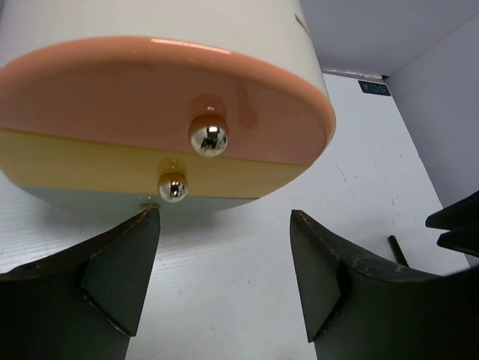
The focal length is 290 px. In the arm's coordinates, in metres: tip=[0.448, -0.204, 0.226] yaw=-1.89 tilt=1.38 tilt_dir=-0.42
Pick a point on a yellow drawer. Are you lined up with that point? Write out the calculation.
Yellow drawer: at (75, 161)
Going straight down, the gripper lands at: (139, 275)
Gap right in the image ≈ -0.076 m
Gap up in the image ≈ 0.043 m
Image right, in the arm's axes = (cos(yaw), sin(yaw)) = (cos(-1.89), sin(-1.89)) = (-0.314, -0.949)
Image up, in the arm's axes = (-sin(yaw), cos(yaw)) = (0.949, -0.314)
Move = gap right × image right + gap up × image up = -0.076 × (-0.314, -0.949) + 0.043 × (0.949, -0.314) = (0.065, 0.059) m
Target = tip + move = (0.448, -0.204) + (0.065, 0.059) = (0.513, -0.145) m
Length of the move = √(0.065² + 0.059²) = 0.088 m
Lined up (within 0.02 m)? 0.088 ≥ 0.02, so no
